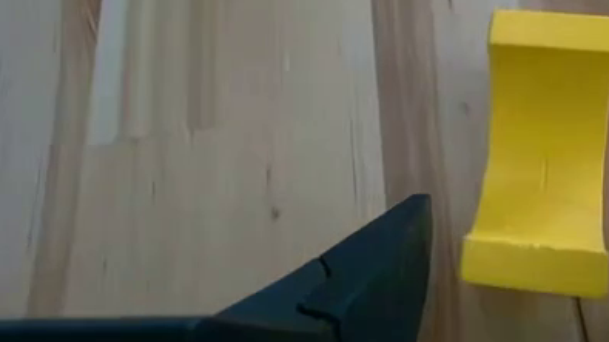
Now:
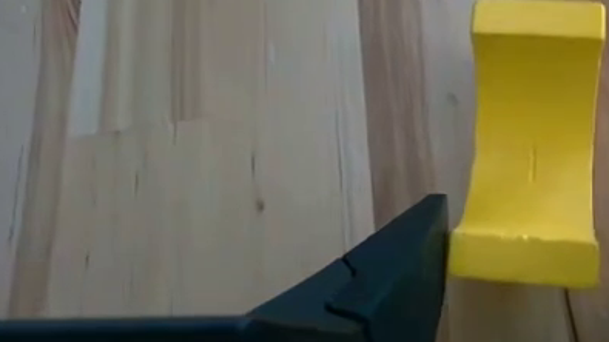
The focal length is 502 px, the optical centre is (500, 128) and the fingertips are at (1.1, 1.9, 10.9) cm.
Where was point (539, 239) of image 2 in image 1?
[550, 248]
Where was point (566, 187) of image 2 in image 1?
[577, 198]
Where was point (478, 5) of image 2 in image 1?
[495, 17]
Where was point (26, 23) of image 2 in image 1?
[47, 33]
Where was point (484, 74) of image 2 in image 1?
[499, 85]
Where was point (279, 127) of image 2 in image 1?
[295, 136]
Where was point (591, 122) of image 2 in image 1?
[603, 134]
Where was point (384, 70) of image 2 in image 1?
[398, 79]
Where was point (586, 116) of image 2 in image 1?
[599, 128]
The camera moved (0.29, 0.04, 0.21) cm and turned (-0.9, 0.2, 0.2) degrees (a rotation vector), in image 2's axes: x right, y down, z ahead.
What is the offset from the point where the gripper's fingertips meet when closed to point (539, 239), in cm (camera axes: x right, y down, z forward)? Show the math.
Match in image 1: (550, 248)
Lens distortion: small
With the camera's turn undone = (550, 248) rotated by (0.9, -0.2, -0.2) degrees = (548, 239)
Shift in x = 548 - 539 = 9 px, too small to triangulate
Estimated depth ≈ 9.7 cm
Right of the camera = (x - centre x) · depth / focal length = (539 - 500) · 9.7 / 502 = 0.8 cm
Down from the camera = (y - centre y) · depth / focal length = (239 - 128) · 9.7 / 502 = 2.1 cm
Offset = (right, down, depth) - fingertips = (0.8, 2.1, 9.7) - (1.1, 1.9, 10.9) = (-0.3, 0.2, -1.2) cm
Between the fingers? yes
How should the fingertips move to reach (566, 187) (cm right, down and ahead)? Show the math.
Match in image 1: (577, 198)
Lens distortion: small
With the camera's turn undone = (577, 198) rotated by (0.9, -0.2, -0.2) degrees = (575, 190)
Shift in x = 575 - 566 = 9 px, too small to triangulate
Estimated depth ≈ 10.6 cm
Right of the camera = (x - centre x) · depth / focal length = (566 - 500) · 10.6 / 502 = 1.4 cm
Down from the camera = (y - centre y) · depth / focal length = (187 - 128) · 10.6 / 502 = 1.2 cm
Offset = (right, down, depth) - fingertips = (1.4, 1.2, 10.6) - (1.1, 1.9, 10.9) = (0.3, -0.7, -0.3) cm
Between the fingers? yes
